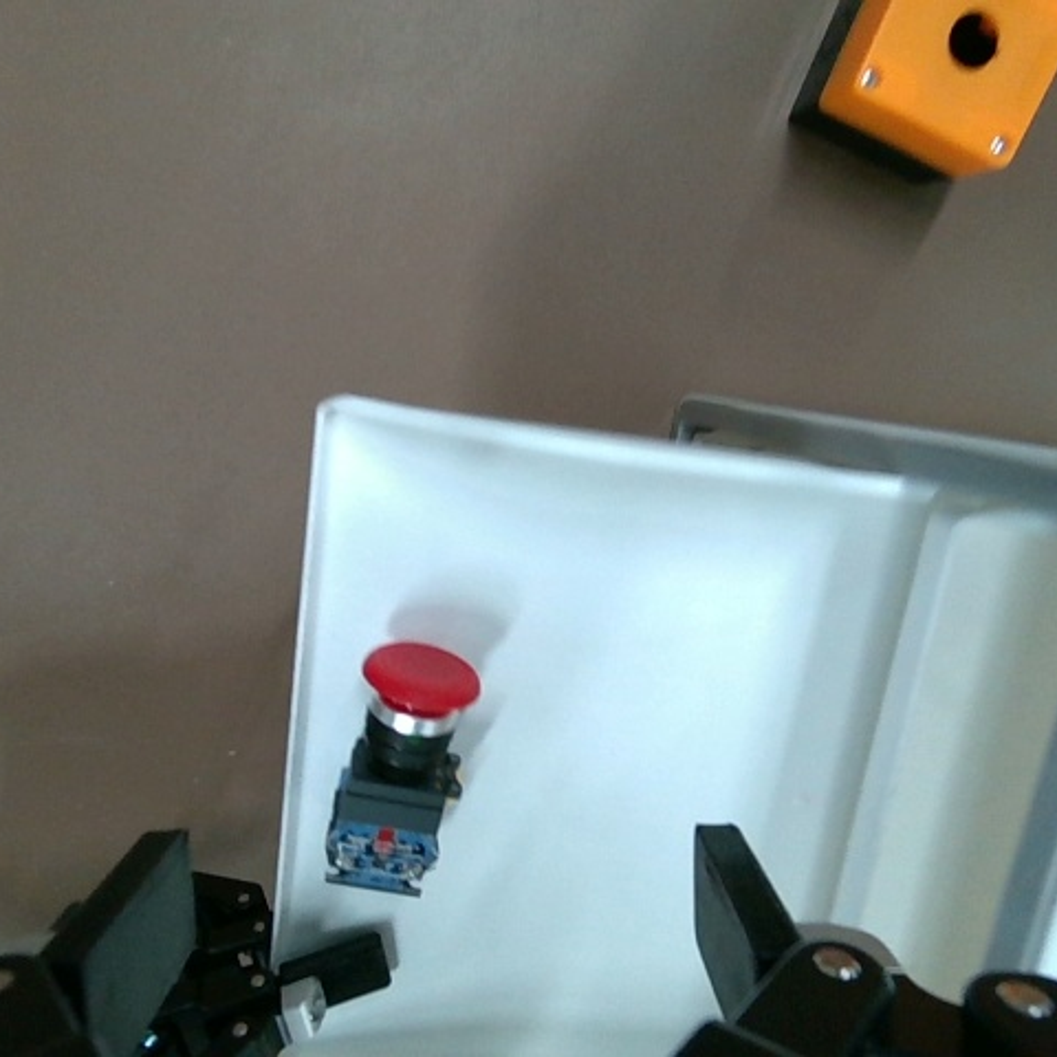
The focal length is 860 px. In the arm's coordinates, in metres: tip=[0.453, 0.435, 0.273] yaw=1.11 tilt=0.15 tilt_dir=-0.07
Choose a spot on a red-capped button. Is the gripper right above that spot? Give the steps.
Red-capped button: at (421, 681)
Spot straight below the gripper: (439, 622)
Offset right in the picture ≈ -0.006 m
Offset up in the picture ≈ -0.013 m
Picture right, in the arm's axes = (cos(yaw), sin(yaw)) = (cos(1.11), sin(1.11)) = (0.445, 0.896)
Picture up, in the arm's axes = (-sin(yaw), cos(yaw)) = (-0.896, 0.445)
Move = offset right × picture right + offset up × picture up = -0.006 × (0.445, 0.896) + (-0.013) × (-0.896, 0.445) = (0.009, -0.011) m
Target = tip + move = (0.453, 0.435) + (0.009, -0.011) = (0.462, 0.424) m
Distance to move = √(0.009² + (-0.011)²) = 0.014 m
Lined up (within 0.02 m)? 0.014 < 0.02, so yes
